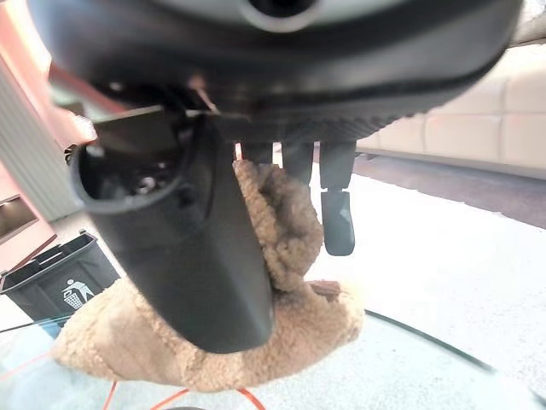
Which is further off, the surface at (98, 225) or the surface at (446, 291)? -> The surface at (446, 291)
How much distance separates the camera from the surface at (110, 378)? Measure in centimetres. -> 15.4 centimeters
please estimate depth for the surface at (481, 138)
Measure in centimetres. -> 82.1 centimeters
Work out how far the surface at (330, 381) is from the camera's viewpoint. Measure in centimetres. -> 45.7 centimeters
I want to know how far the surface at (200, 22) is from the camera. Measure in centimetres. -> 4.1 centimeters
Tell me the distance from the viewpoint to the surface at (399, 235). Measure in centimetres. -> 73.6 centimeters
